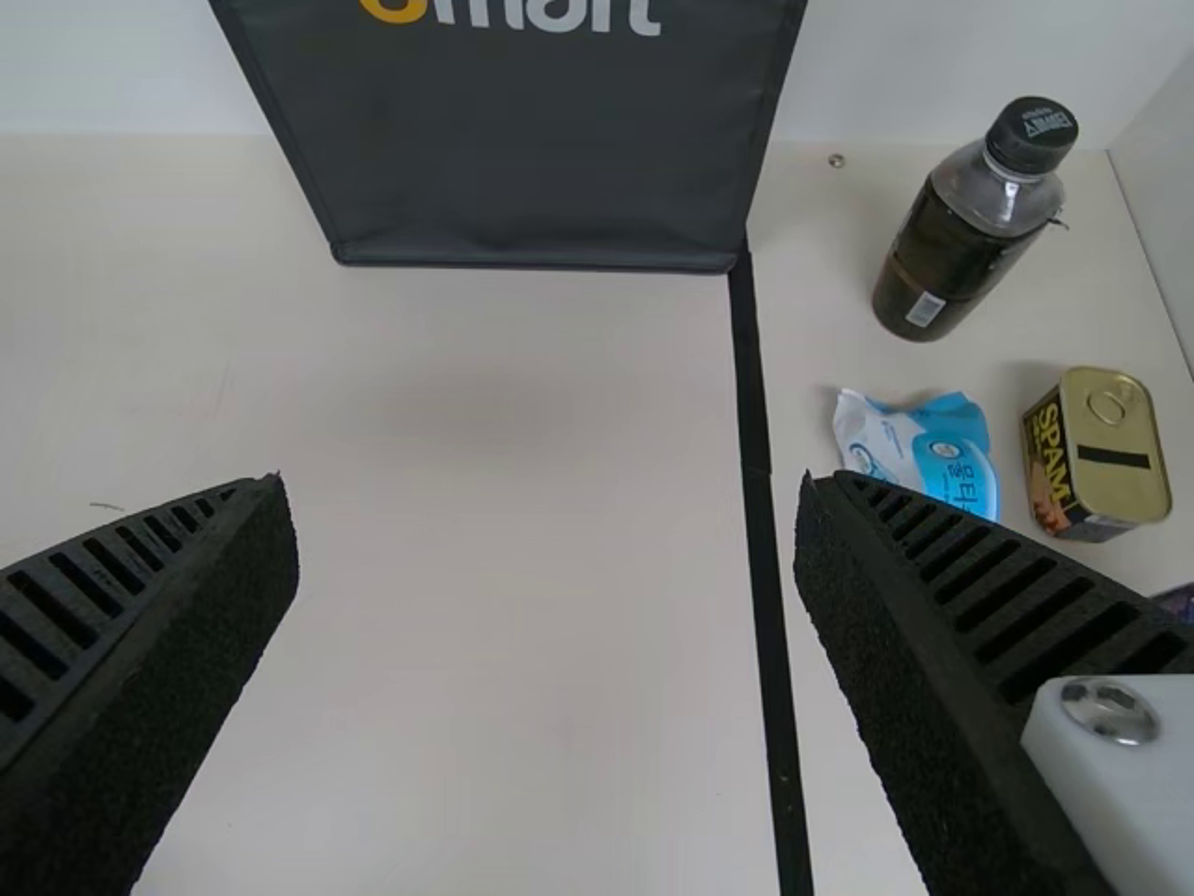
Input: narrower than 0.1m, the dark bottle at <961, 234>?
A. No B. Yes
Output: B
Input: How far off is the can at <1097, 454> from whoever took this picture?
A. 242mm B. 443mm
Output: B
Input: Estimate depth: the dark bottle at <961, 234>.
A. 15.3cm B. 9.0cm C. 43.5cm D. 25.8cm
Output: C
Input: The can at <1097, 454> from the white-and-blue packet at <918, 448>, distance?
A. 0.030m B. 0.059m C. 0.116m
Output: C
